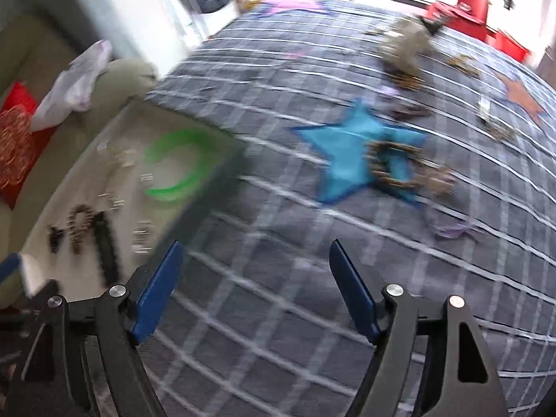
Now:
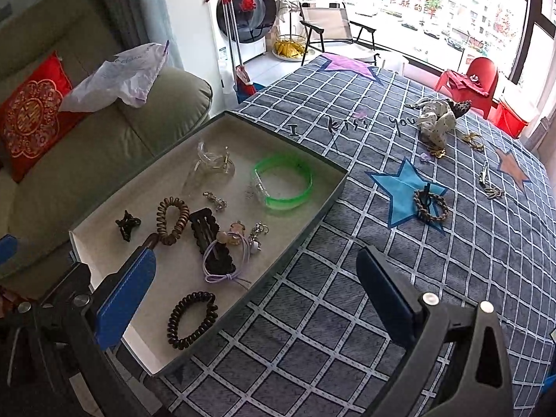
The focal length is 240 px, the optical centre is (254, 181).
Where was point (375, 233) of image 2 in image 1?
[296, 220]
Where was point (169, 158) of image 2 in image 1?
[82, 162]
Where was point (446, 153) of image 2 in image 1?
[423, 83]
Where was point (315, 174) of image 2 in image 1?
[208, 149]
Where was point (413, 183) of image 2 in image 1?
[367, 133]
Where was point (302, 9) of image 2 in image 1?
out of view
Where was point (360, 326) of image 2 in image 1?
[264, 358]
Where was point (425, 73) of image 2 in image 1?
[412, 8]
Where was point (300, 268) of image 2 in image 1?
[187, 275]
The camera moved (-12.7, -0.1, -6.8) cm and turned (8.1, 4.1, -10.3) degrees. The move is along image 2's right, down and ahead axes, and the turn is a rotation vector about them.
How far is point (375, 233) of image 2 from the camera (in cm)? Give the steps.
Same point in image 1: (296, 220)
Lens distortion: too large to triangulate
Estimated depth: about 24.2 cm
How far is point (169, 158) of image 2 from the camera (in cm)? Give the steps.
Same point in image 1: (82, 162)
Lens distortion: too large to triangulate
Estimated depth: about 31.5 cm
